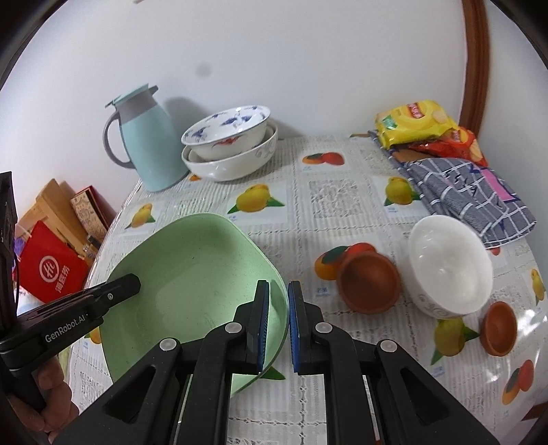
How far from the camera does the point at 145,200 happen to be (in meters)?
0.40

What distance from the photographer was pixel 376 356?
0.06 metres

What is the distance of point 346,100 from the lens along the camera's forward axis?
411 mm

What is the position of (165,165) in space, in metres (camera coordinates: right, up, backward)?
(-0.241, 0.145, -0.388)

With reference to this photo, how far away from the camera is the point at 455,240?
190 mm

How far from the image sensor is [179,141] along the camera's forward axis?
401 mm

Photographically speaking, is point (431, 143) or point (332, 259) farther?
point (431, 143)

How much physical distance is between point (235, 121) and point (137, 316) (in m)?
0.43

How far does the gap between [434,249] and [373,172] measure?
0.19 meters

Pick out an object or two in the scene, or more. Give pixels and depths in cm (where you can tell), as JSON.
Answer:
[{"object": "checked cloth", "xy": [469, 195]}, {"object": "small brown bowl", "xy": [498, 328]}, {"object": "red bag", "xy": [51, 270]}, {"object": "white bowl", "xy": [448, 263], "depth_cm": 20.8}]

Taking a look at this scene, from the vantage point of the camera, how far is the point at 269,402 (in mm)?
159

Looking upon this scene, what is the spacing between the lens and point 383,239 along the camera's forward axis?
0.26 meters

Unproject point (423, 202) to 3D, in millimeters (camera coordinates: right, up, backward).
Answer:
(242, 53, -291)

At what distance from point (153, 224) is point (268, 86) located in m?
0.38

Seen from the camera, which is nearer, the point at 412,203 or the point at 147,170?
the point at 412,203

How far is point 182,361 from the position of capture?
6.2 centimetres

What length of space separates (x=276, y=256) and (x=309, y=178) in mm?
162

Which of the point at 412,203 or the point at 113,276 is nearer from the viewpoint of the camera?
the point at 113,276
